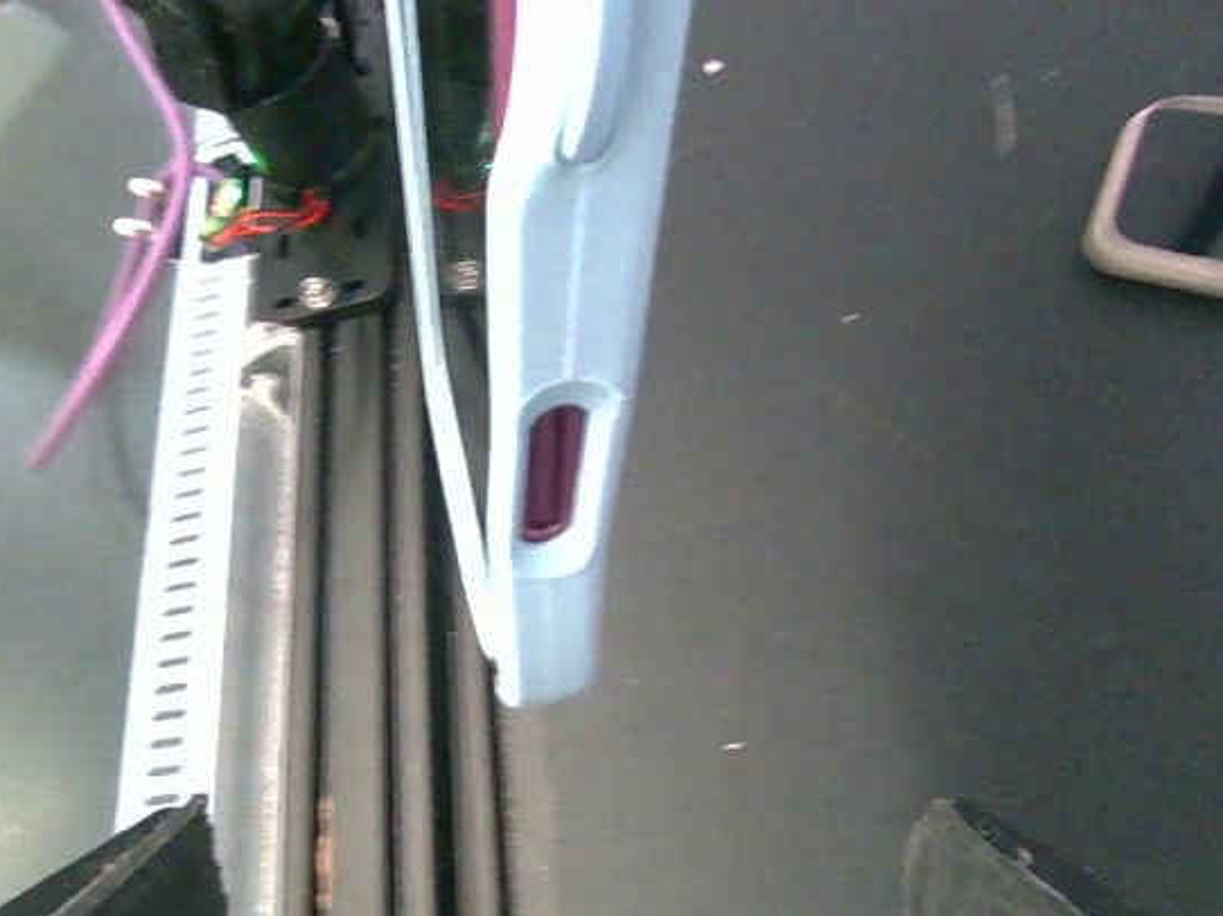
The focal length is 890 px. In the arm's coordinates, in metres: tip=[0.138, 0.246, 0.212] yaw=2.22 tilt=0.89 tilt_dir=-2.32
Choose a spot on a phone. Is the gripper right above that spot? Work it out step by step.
Phone: pixel (1183, 208)
Spot straight below the gripper: (698, 906)
Offset right in the picture ≈ 0.189 m
Offset up in the picture ≈ 0.231 m
Picture right, in the arm's axes = (cos(yaw), sin(yaw)) = (cos(2.22), sin(2.22)) = (-0.605, 0.797)
Picture up, in the arm's axes = (-sin(yaw), cos(yaw)) = (-0.797, -0.605)
Move = offset right · picture right + offset up · picture up = 0.189 · (-0.605, 0.797) + 0.231 · (-0.797, -0.605) = (-0.298, 0.011) m
Target = tip + move = (0.138, 0.246) + (-0.298, 0.011) = (-0.160, 0.257) m
Distance to move = √((-0.298)² + 0.011²) = 0.298 m
Lined up (within 0.02 m)? 0.298 ≥ 0.02, so no
